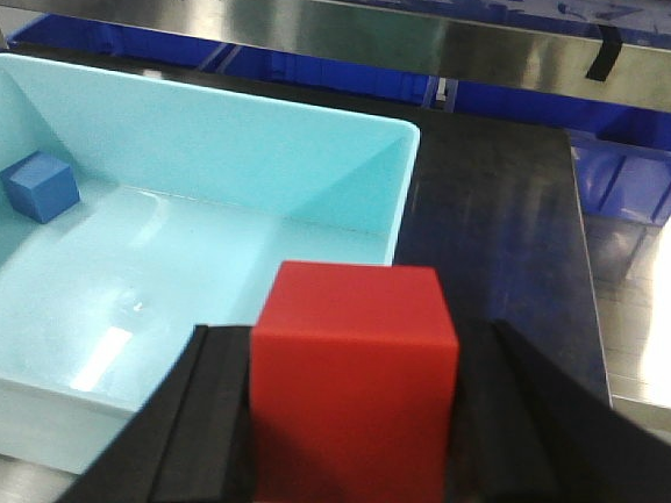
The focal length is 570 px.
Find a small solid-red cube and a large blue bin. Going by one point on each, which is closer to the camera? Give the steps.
Small solid-red cube: at (356, 346), depth: about 8.8 cm
Large blue bin: at (209, 186), depth: about 45.0 cm
Compare the depths: 8.8 < 45.0
Closer: small solid-red cube
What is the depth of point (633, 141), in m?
1.214
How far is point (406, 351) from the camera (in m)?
0.088
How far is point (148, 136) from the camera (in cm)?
43.4
